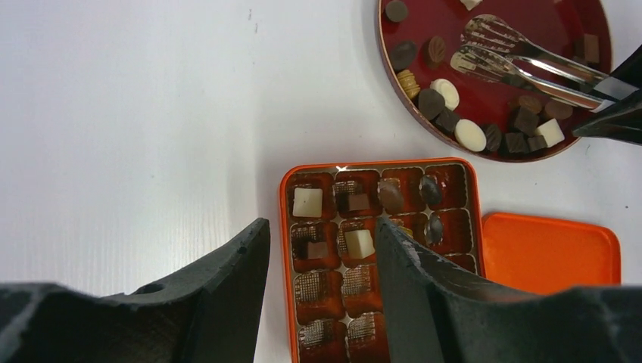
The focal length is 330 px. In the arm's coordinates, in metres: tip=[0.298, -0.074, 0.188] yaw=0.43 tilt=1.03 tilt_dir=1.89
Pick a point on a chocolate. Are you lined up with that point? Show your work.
Chocolate: pixel (402, 54)
Spot straight below the gripper: (294, 225)
Gap right in the picture ≈ 0.114 m
Gap up in the picture ≈ 0.180 m
Picture right, in the arm's axes = (cos(yaw), sin(yaw)) = (cos(0.43), sin(0.43)) = (0.909, 0.417)
Picture up, in the arm's axes = (-sin(yaw), cos(yaw)) = (-0.417, 0.909)
Move = gap right × picture right + gap up × picture up = 0.114 × (0.909, 0.417) + 0.180 × (-0.417, 0.909) = (0.029, 0.211) m
Goal = tip + move = (0.298, -0.074) + (0.029, 0.211) = (0.327, 0.137) m
Length of the move = √(0.029² + 0.211²) = 0.213 m
Lined up (within 0.02 m)? 0.213 ≥ 0.02, so no
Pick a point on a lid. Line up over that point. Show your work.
Lid: pixel (546, 255)
Spot straight below the gripper: (294, 225)
Gap right in the picture ≈ 0.293 m
Gap up in the picture ≈ -0.037 m
Picture right, in the arm's axes = (cos(yaw), sin(yaw)) = (cos(0.43), sin(0.43)) = (0.909, 0.417)
Picture up, in the arm's axes = (-sin(yaw), cos(yaw)) = (-0.417, 0.909)
Move = gap right × picture right + gap up × picture up = 0.293 × (0.909, 0.417) + (-0.037) × (-0.417, 0.909) = (0.282, 0.089) m
Goal = tip + move = (0.298, -0.074) + (0.282, 0.089) = (0.580, 0.015) m
Length of the move = √(0.282² + 0.089²) = 0.296 m
Lined up before the move (within 0.02 m)? 0.296 ≥ 0.02, so no
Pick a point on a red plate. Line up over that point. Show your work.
Red plate: pixel (551, 22)
Spot straight below the gripper: (294, 225)
Gap right in the picture ≈ 0.326 m
Gap up in the picture ≈ 0.253 m
Picture right, in the arm's axes = (cos(yaw), sin(yaw)) = (cos(0.43), sin(0.43)) = (0.909, 0.417)
Picture up, in the arm's axes = (-sin(yaw), cos(yaw)) = (-0.417, 0.909)
Move = gap right × picture right + gap up × picture up = 0.326 × (0.909, 0.417) + 0.253 × (-0.417, 0.909) = (0.191, 0.366) m
Goal = tip + move = (0.298, -0.074) + (0.191, 0.366) = (0.489, 0.292) m
Length of the move = √(0.191² + 0.366²) = 0.413 m
Lined up before the move (within 0.02 m)? 0.413 ≥ 0.02, so no
